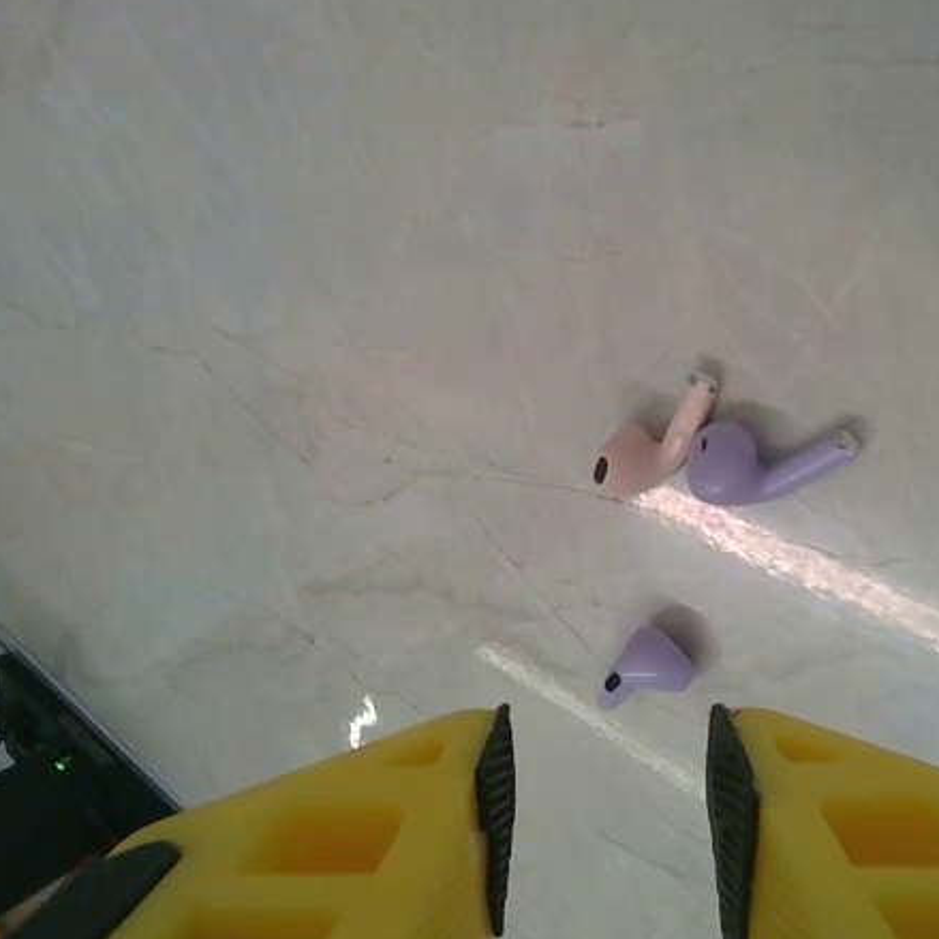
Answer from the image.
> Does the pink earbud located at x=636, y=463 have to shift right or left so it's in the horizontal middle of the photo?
left
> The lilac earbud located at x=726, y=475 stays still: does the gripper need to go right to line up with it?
yes
